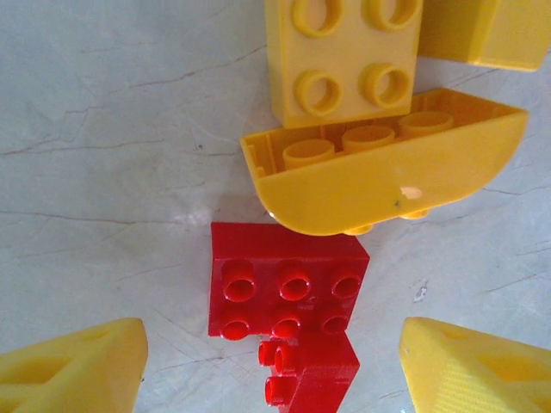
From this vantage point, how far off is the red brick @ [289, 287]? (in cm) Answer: 10.0
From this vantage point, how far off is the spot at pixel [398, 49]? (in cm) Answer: 7.3
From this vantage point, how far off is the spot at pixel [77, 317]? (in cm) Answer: 11.8
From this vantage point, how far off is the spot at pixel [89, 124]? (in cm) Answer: 8.9
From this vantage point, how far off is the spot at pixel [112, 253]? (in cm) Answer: 10.8
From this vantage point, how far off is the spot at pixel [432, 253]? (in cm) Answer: 13.4
